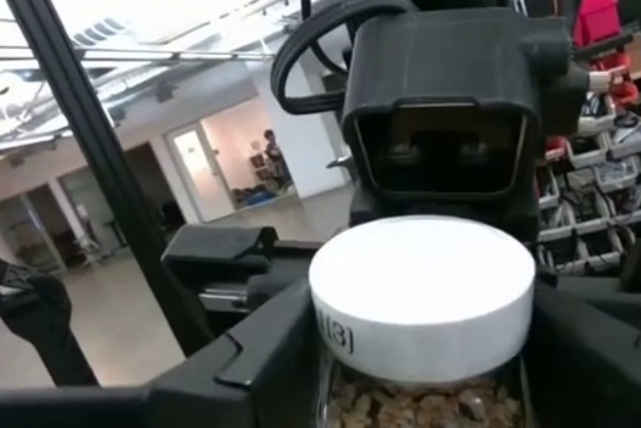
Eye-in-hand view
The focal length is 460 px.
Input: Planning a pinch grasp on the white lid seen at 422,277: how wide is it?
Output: 38 mm wide.
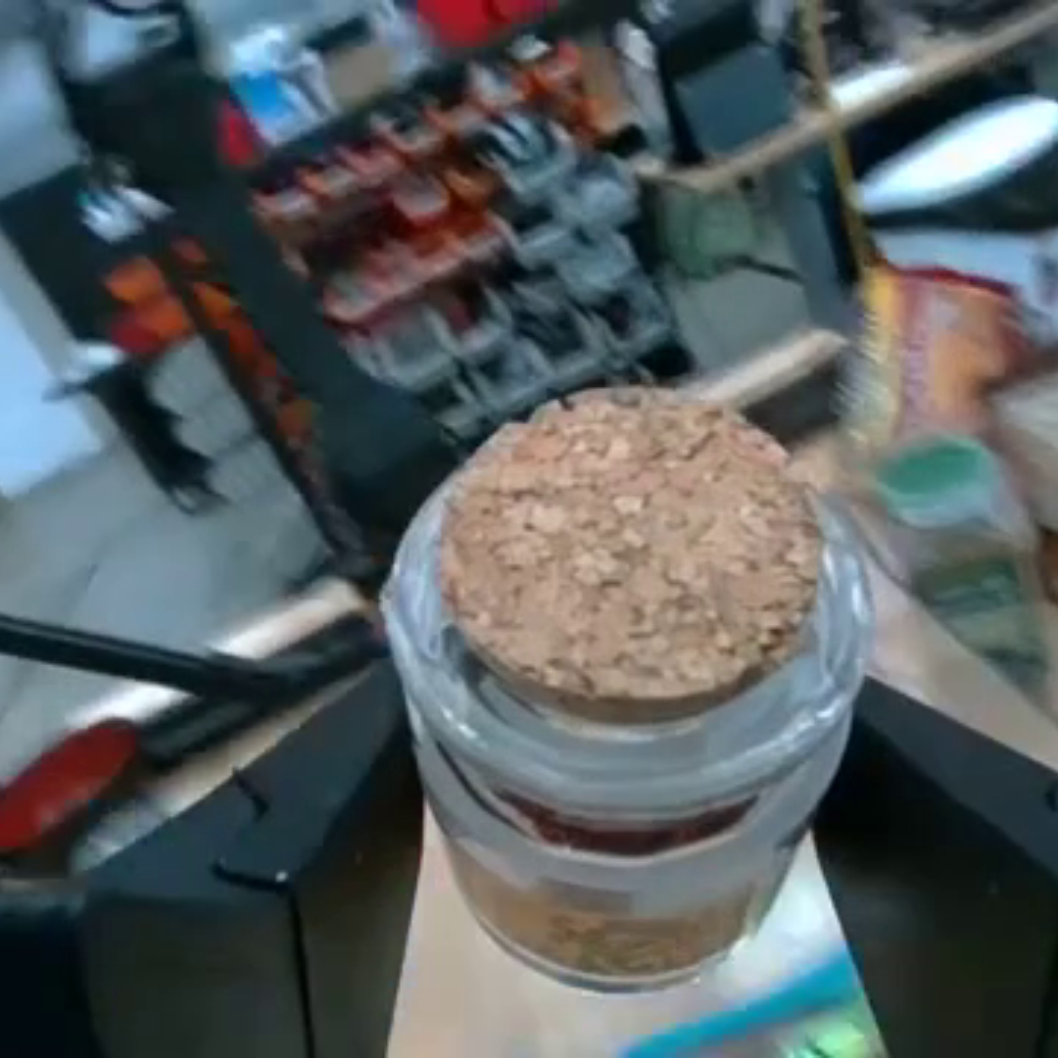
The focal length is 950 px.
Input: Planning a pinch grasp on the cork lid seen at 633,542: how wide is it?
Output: 29 mm wide.
